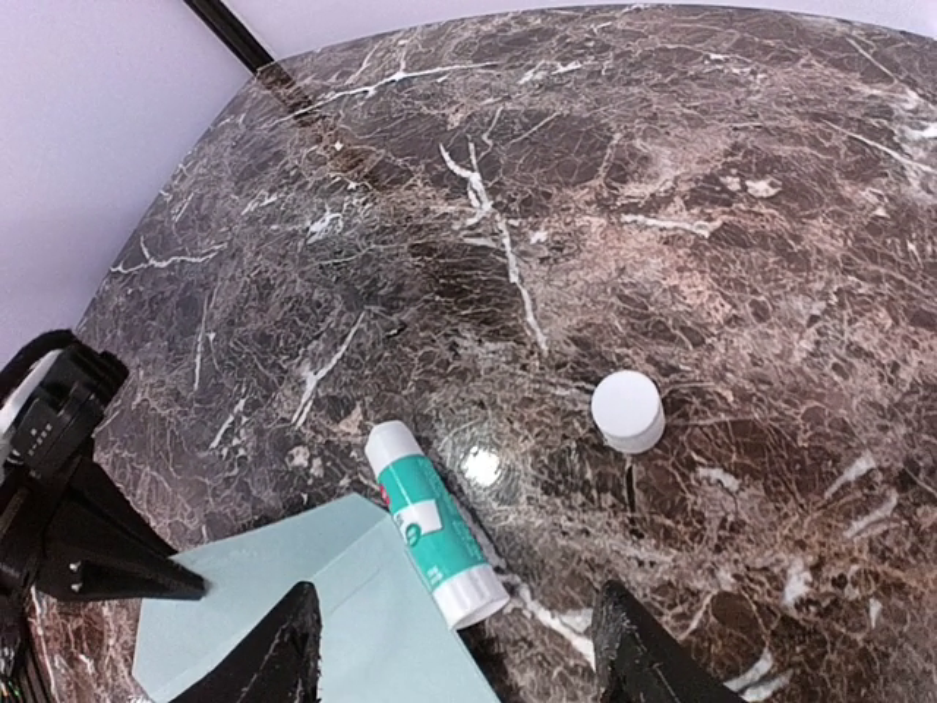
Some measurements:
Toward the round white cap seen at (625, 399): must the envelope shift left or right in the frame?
Right.
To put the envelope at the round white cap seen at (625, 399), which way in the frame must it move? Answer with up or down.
Up.
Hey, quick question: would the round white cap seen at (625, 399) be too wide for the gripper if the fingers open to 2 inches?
No.
